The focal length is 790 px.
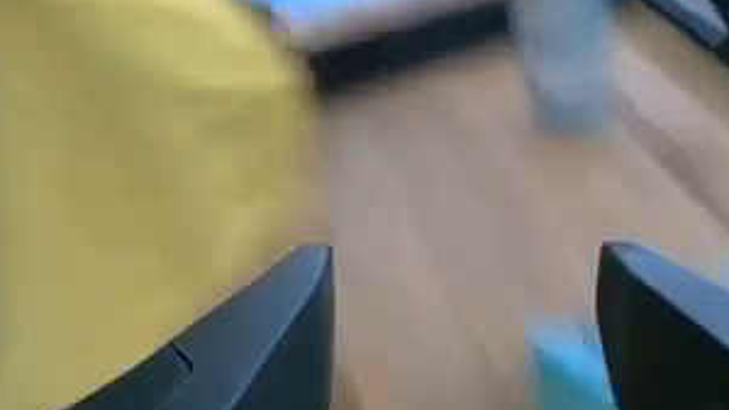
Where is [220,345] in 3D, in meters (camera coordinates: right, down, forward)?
(-0.013, 0.013, 0.075)

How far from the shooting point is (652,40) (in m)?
0.613

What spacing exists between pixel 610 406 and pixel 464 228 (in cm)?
19.6

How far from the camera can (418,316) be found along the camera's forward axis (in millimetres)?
450

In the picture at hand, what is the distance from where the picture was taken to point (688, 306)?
0.083 meters

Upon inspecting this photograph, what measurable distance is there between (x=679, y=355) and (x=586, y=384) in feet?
0.844

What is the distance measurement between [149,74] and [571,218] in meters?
0.286

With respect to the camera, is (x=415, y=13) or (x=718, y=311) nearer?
(x=718, y=311)

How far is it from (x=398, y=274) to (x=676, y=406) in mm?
397

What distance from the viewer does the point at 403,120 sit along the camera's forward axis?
1.973 feet

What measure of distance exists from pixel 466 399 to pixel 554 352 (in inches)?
2.46

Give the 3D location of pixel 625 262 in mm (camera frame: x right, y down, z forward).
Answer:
(32, 7, 97)

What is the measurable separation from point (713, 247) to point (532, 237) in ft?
0.334

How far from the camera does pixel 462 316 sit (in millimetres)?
443

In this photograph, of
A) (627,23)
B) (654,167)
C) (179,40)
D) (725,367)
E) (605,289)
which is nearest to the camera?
(725,367)

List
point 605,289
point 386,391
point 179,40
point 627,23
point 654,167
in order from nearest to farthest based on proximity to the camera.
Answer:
point 605,289 < point 179,40 < point 386,391 < point 654,167 < point 627,23

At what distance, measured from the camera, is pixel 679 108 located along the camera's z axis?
1.765ft

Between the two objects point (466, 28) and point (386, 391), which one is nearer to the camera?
point (386, 391)

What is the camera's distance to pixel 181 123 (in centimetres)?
29.0

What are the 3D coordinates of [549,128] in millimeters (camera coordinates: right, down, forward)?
(130, -54, 549)

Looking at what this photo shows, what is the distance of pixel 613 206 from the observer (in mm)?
481

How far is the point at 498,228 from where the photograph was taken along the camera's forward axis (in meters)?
0.489

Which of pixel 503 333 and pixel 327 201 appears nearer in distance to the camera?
pixel 503 333
